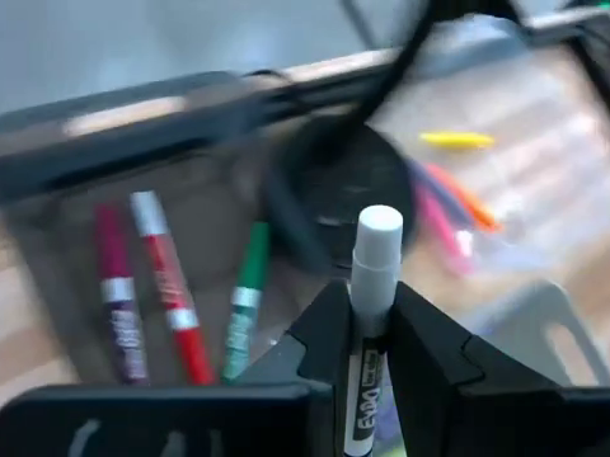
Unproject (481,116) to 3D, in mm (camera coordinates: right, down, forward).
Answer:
(184, -117, 417)

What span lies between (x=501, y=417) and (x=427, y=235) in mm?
311

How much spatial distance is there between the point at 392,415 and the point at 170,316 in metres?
0.16

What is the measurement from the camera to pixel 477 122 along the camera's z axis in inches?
16.21

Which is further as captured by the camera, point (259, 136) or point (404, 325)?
point (259, 136)

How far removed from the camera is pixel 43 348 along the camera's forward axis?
0.23m

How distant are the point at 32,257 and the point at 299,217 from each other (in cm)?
15.6

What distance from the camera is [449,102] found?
0.41 metres

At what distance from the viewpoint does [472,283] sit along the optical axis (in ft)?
1.15

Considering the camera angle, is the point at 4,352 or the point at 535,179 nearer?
the point at 4,352

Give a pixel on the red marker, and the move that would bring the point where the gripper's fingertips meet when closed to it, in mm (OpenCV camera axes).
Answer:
(168, 288), offset (-100, 17, 147)

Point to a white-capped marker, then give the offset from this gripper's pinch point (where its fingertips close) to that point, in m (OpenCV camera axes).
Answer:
(372, 272), offset (-0.004, -0.011, -0.026)

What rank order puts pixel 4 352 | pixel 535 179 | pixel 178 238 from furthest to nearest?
1. pixel 535 179
2. pixel 178 238
3. pixel 4 352

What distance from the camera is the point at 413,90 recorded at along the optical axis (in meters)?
0.39

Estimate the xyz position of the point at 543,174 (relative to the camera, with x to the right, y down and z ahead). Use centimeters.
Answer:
(25.8, -5.9, 42.7)

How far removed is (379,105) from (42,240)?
212 millimetres

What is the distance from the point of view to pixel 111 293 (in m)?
0.24

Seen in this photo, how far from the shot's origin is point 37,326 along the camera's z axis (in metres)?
0.23

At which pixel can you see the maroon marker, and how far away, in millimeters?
(120,301), 241 millimeters

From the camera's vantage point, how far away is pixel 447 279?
0.34 metres
